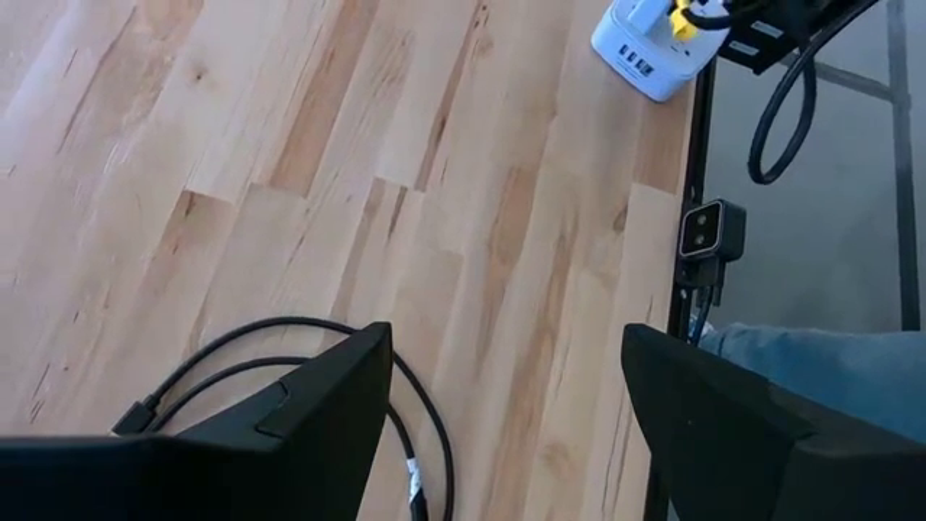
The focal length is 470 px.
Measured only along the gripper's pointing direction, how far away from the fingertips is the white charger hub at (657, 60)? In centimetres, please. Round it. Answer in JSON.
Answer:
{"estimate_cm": 36}
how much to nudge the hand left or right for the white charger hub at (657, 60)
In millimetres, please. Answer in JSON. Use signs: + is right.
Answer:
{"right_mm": 160}
